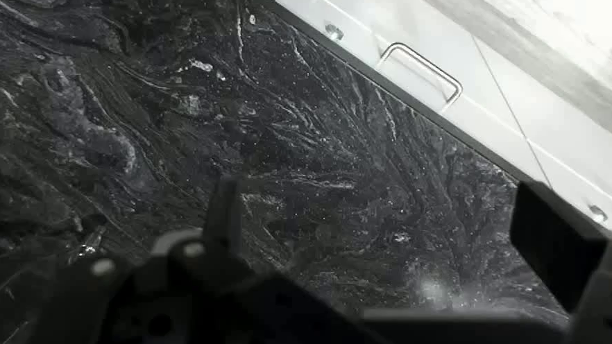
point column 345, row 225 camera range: 47.4 cm.
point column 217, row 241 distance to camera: 12.3 cm.
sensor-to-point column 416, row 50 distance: 39.7 cm.
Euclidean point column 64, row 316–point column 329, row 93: 34.0 cm.
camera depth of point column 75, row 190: 48.9 cm.
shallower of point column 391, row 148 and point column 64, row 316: Point column 64, row 316.
